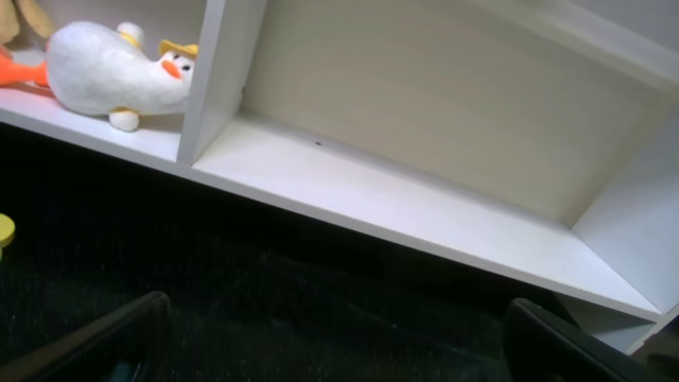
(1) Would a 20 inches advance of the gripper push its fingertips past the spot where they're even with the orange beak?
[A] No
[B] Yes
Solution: [B]
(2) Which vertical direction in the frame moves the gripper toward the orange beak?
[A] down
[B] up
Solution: [B]
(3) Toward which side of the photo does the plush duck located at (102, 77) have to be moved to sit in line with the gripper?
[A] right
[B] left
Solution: [A]
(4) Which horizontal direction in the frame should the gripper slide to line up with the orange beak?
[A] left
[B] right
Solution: [A]
